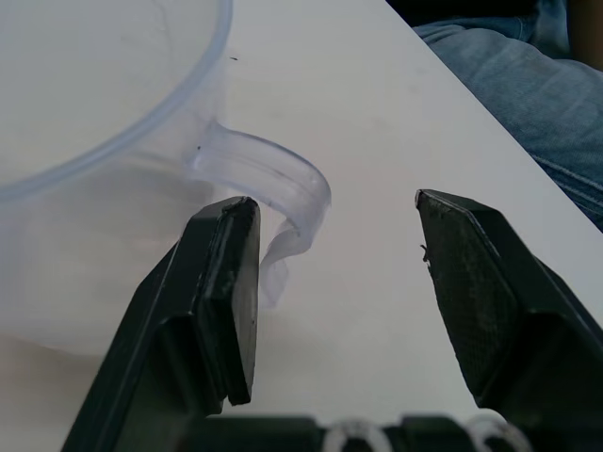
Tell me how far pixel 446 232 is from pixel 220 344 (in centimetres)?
5.2

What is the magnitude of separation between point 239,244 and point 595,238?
0.238 meters

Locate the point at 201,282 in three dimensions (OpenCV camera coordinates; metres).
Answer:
(-0.016, 0.009, 0.059)

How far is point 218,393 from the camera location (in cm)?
6.5

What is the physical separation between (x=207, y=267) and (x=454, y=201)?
0.054 metres

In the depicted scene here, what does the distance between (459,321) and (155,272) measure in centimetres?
6.1

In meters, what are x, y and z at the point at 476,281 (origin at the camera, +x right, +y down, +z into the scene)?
(0.032, 0.011, 0.067)

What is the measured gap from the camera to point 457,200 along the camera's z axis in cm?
8.3

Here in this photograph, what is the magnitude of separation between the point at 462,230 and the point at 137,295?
61mm

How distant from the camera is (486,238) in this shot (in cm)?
6.6

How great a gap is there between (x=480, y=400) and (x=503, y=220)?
3.5cm

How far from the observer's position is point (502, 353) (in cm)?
6.1

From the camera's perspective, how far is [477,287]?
2.62 inches

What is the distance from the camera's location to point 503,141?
0.822ft

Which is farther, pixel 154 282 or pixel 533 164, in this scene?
pixel 533 164

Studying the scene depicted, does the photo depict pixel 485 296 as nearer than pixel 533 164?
Yes

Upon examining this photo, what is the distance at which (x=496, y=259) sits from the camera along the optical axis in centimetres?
6.2

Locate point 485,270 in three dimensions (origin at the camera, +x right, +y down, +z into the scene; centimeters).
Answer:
(3.2, 0.8, 6.4)

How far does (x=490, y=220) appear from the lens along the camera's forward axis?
7.1 centimetres

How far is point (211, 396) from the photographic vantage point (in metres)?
0.064
